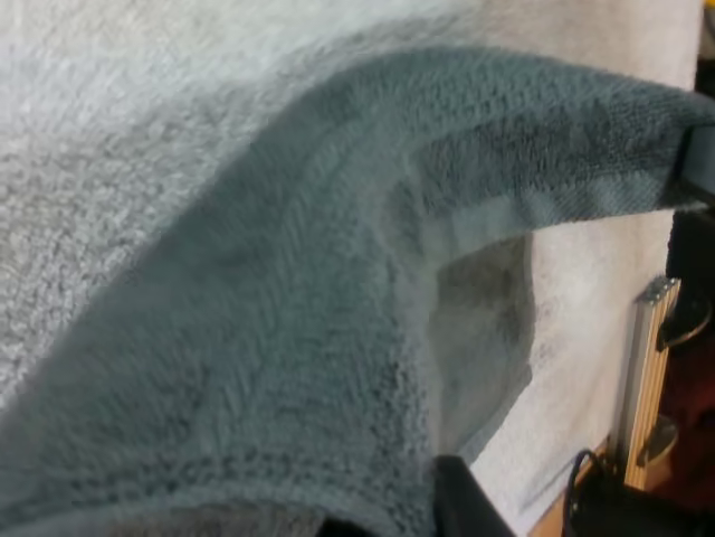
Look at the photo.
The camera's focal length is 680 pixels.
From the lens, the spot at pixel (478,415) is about 0.26 m away.
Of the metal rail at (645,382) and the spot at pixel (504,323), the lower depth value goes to the spot at pixel (504,323).
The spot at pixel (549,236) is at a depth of 0.28 m.
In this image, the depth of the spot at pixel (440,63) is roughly 0.16 m.
